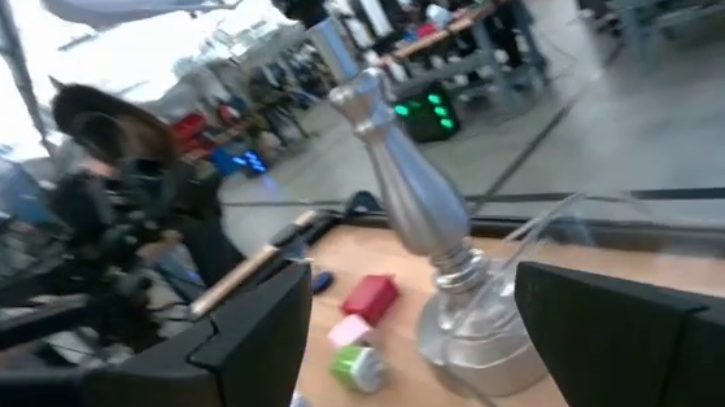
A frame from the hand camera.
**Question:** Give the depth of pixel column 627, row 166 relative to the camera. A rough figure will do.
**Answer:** 1.93 m or so.

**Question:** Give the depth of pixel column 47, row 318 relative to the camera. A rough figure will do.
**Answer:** 0.64 m or so.

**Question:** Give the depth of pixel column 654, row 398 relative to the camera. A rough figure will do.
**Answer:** 0.06 m or so.

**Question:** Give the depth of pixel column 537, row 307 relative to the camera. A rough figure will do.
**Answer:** 0.10 m or so.

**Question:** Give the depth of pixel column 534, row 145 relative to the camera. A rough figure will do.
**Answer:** 2.63 m or so.

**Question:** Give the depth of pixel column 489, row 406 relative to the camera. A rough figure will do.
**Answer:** 0.31 m or so.

